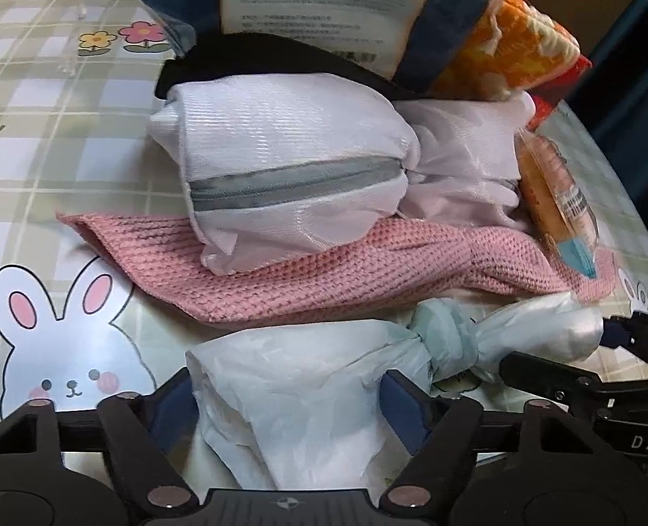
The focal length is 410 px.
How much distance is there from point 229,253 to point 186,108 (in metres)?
0.056

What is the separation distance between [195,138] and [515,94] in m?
0.188

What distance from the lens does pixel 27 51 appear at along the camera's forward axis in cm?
21.7

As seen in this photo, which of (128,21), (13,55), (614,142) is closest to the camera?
(13,55)

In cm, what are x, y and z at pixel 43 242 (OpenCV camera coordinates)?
(-13.3, -1.1, 16.1)

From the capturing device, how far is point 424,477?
6.4 centimetres

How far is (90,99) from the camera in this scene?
215 mm

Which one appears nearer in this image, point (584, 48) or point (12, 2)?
point (12, 2)

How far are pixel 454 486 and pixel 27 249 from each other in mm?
194

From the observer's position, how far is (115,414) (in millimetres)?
82

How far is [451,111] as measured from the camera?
18.0cm

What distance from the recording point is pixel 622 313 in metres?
0.309

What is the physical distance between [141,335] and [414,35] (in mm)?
188

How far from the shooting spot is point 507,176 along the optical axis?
7.45 inches

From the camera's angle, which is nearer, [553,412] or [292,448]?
[553,412]

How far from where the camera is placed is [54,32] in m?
0.237

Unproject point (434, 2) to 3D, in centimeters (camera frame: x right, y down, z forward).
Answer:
(5.3, -11.8, 15.2)

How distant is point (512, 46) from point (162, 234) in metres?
0.200

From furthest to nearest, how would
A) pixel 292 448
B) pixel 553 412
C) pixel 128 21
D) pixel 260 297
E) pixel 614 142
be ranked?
pixel 614 142 > pixel 128 21 > pixel 260 297 > pixel 292 448 > pixel 553 412

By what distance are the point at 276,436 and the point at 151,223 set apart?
0.105 metres

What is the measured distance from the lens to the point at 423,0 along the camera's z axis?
0.151 metres

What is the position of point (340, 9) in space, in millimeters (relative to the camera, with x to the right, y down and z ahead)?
(10, -112, 154)

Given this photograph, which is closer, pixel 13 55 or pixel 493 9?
pixel 493 9
